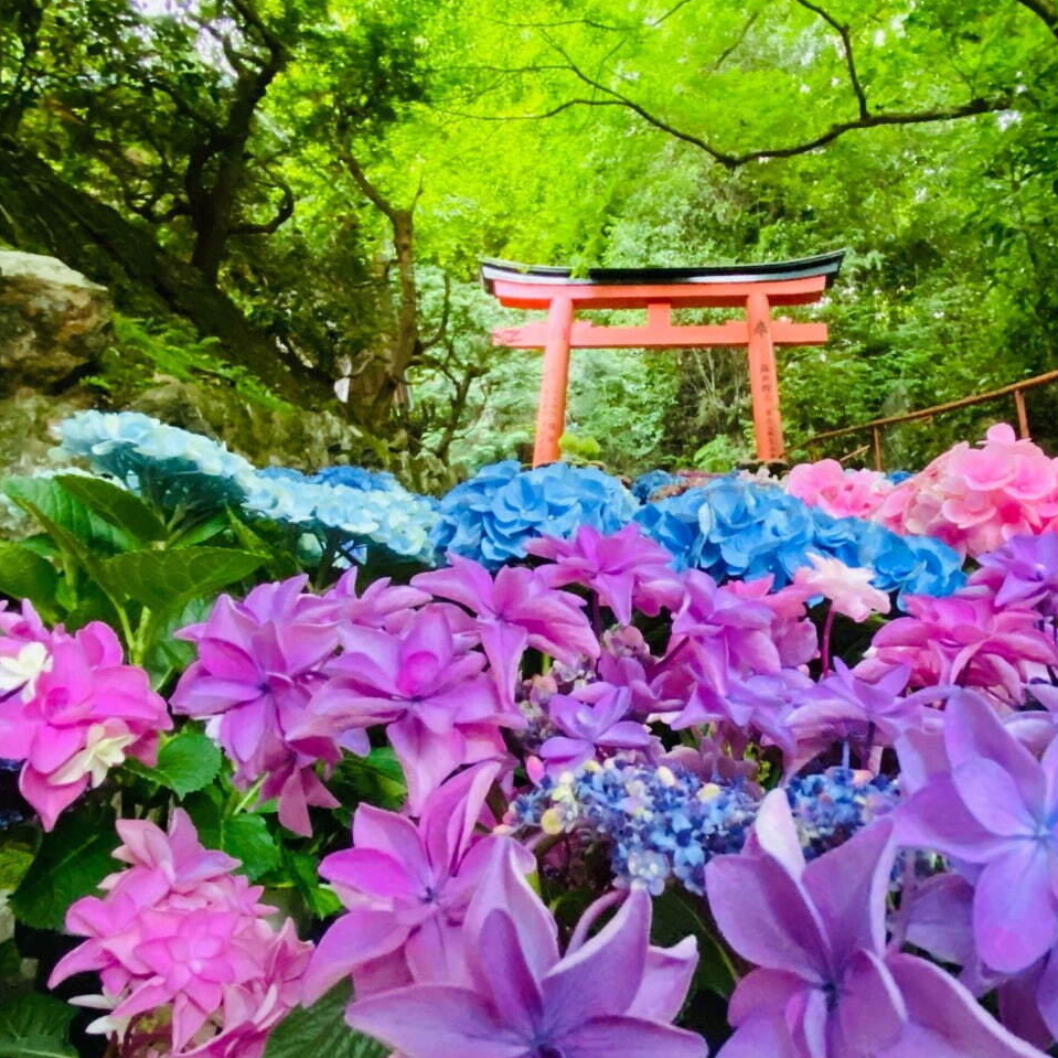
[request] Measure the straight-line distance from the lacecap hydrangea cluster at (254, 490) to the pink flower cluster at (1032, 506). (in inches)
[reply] I get 21 inches.
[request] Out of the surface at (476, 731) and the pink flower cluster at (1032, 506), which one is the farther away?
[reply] The pink flower cluster at (1032, 506), by depth.
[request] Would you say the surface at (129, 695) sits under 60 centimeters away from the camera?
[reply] Yes
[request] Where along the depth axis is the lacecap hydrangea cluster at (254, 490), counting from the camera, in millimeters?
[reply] It's 651 millimeters away.
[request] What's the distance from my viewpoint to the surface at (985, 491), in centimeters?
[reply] It's 75 centimeters away.
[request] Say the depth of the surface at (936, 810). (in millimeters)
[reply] The depth is 275 millimeters.
